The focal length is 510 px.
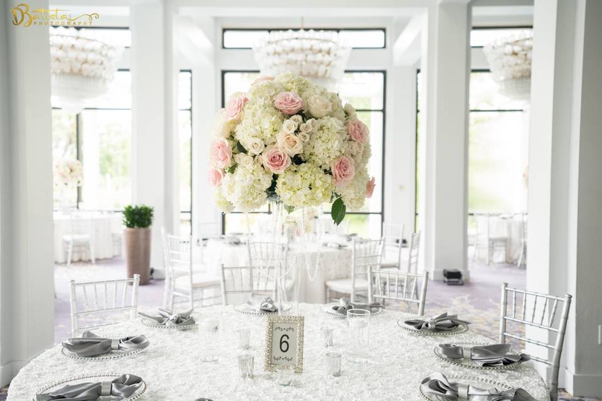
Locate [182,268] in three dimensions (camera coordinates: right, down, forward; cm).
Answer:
(-136, 78, 591)

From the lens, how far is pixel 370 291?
3535 mm

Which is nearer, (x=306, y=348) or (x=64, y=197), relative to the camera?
(x=306, y=348)

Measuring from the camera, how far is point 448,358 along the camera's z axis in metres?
2.21

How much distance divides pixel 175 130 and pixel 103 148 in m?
4.33

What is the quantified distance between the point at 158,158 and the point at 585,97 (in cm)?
595

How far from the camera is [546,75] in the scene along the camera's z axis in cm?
385

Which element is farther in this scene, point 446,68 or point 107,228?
point 107,228

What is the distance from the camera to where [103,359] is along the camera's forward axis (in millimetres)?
2193

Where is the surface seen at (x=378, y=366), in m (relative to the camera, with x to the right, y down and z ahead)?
(0.33, 0.70, 2.16)

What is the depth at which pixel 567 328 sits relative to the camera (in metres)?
3.81

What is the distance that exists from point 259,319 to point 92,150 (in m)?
9.94

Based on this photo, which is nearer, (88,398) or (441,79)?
(88,398)

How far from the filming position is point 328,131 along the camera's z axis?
2061 millimetres

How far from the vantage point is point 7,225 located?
3.91m

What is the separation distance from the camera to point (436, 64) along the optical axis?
25.6ft

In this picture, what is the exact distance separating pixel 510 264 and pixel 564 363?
19.8 feet

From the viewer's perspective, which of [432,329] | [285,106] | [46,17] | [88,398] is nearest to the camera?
[88,398]

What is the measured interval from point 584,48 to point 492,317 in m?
3.39

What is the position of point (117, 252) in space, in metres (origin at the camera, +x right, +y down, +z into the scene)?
(-3.57, 1.02, 10.02)

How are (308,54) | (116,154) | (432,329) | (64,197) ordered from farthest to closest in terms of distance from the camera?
1. (116,154)
2. (64,197)
3. (308,54)
4. (432,329)

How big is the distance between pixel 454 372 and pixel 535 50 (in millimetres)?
2915

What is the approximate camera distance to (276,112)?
208cm
